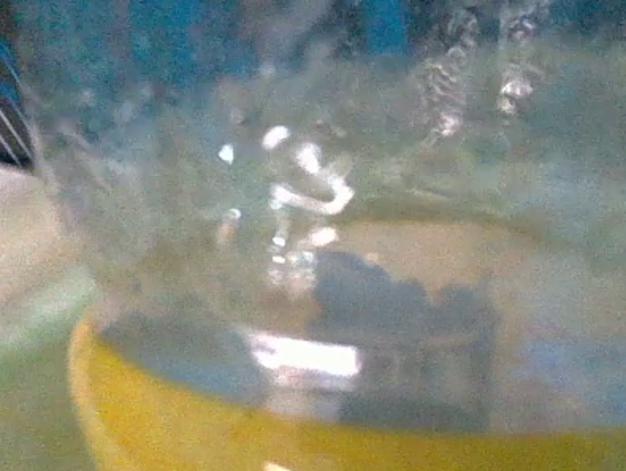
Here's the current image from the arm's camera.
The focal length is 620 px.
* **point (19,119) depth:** 47.9 centimeters.
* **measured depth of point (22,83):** 44.0 centimeters.
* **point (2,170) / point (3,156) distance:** 1.2 centimeters.
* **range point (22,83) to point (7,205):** 11.4 centimeters.
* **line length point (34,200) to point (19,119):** 6.5 centimeters.
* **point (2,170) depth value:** 53.0 centimeters.
